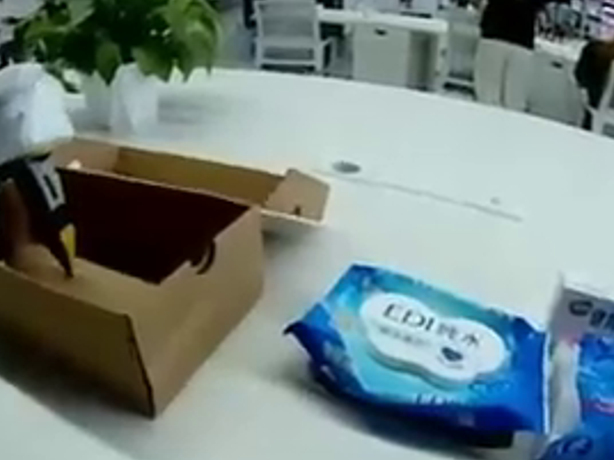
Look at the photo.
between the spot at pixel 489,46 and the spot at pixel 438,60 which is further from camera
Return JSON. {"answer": "spot at pixel 438,60"}
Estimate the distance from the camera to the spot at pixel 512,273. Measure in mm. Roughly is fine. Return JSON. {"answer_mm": 466}
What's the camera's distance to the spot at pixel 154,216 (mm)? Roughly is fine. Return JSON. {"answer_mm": 420}
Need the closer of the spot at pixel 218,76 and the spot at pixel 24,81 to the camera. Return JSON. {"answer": "spot at pixel 24,81"}
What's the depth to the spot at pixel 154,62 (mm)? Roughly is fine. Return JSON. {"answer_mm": 768}
